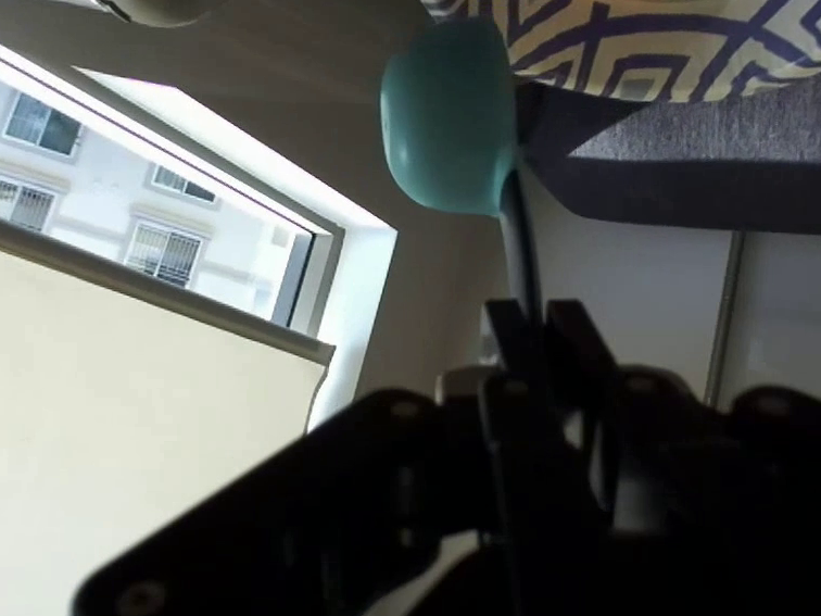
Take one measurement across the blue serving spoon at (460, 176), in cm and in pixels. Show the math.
Actual size ≈ 3.1 cm
Opposite edges: (398, 184), (518, 169)
Apparent size = √((518 - 398)² + (184 - 169)²) = 121 px
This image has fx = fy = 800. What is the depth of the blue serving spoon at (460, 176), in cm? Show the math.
Distance from the camera = focal length × actual size / apparent size = 800 × 3.1 / 121 = 20.5 cm
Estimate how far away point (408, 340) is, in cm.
180.0
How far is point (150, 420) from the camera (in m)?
1.426
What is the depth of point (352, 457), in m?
0.107
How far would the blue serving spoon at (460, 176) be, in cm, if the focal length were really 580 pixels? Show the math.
Distance from the camera = focal length × actual size / apparent size = 580 × 3.1 / 121 = 14.9 cm
